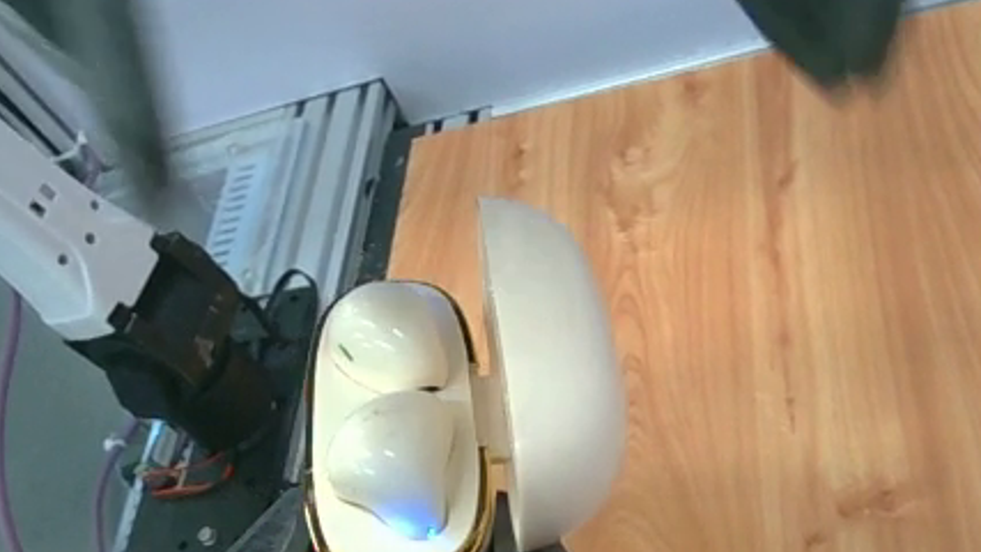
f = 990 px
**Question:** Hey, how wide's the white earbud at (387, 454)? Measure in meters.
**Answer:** about 0.014 meters

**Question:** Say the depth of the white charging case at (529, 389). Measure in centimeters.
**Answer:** about 11.1 centimeters

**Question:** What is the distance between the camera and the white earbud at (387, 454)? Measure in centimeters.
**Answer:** about 11.3 centimeters

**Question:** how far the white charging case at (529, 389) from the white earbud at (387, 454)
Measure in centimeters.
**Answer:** about 1.8 centimeters

